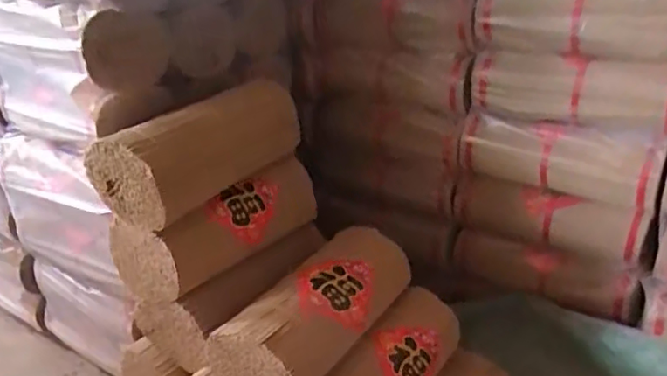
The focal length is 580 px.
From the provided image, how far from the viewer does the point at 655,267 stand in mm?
939

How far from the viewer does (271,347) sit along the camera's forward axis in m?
0.740

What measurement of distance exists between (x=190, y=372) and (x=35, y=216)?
1.291 feet

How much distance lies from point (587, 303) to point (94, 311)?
87.4 centimetres

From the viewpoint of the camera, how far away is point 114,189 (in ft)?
2.571

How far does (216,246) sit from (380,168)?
19.73 inches

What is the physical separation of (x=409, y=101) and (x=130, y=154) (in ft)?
2.058

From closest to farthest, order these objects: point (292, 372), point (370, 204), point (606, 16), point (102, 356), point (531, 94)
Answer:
point (292, 372) → point (606, 16) → point (531, 94) → point (102, 356) → point (370, 204)

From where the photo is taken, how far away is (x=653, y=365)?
87.8 cm

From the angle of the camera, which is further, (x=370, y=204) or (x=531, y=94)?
(x=370, y=204)

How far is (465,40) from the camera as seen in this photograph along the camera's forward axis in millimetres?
1038

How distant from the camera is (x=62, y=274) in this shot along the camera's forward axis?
1.036 metres

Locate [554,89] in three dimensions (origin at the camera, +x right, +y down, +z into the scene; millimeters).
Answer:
(358, -159, 944)

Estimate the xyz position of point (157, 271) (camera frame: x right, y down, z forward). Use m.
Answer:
(-0.243, 0.115, 0.806)

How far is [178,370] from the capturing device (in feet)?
2.868

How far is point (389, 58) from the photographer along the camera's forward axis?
3.771 ft

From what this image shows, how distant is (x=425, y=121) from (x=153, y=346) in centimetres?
65.8

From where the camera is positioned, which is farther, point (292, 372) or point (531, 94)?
point (531, 94)

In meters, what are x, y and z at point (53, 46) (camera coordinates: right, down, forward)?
(-0.404, -0.203, 0.843)

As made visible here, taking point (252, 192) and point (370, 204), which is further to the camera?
point (370, 204)

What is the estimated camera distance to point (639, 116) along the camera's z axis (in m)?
0.885

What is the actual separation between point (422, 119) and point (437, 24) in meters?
0.210

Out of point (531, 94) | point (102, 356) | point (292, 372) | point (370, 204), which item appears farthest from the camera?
point (370, 204)
